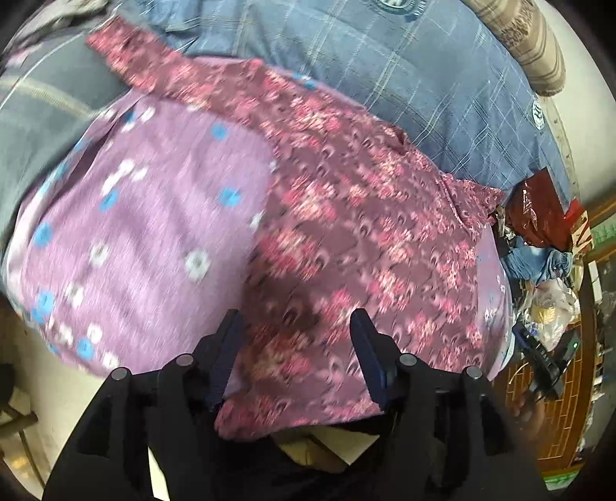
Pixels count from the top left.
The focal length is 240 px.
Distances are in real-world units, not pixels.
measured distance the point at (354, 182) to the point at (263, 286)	20.1 centimetres
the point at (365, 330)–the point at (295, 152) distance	26.4 centimetres
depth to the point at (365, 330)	9.7 centimetres
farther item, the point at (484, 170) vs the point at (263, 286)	the point at (484, 170)
